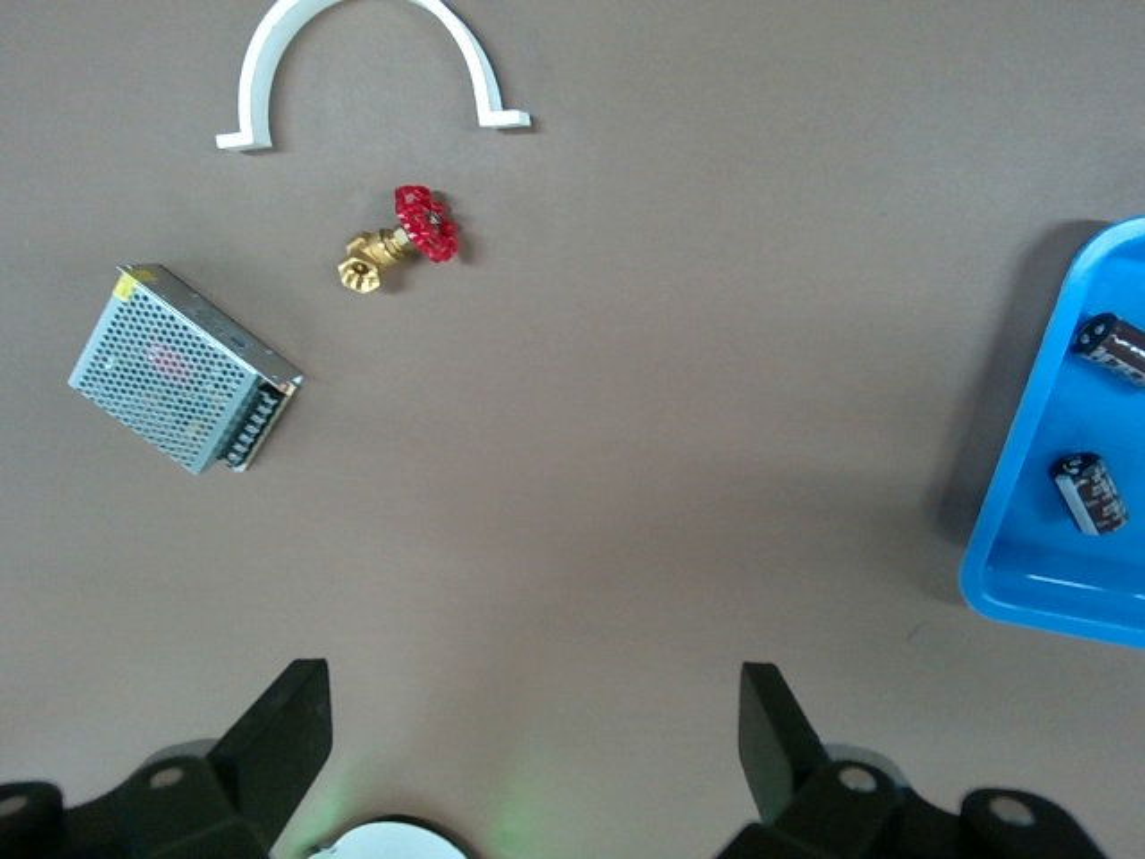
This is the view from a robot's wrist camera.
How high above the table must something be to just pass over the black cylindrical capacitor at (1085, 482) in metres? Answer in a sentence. Its top is 0.03 metres up.
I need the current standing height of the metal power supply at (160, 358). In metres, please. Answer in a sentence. It's 0.04 metres tall.
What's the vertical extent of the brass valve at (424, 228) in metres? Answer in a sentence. It's 0.05 metres tall.
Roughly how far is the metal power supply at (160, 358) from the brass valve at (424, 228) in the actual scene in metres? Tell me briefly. 0.21 metres or so.
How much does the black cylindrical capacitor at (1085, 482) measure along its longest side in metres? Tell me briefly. 0.05 metres.
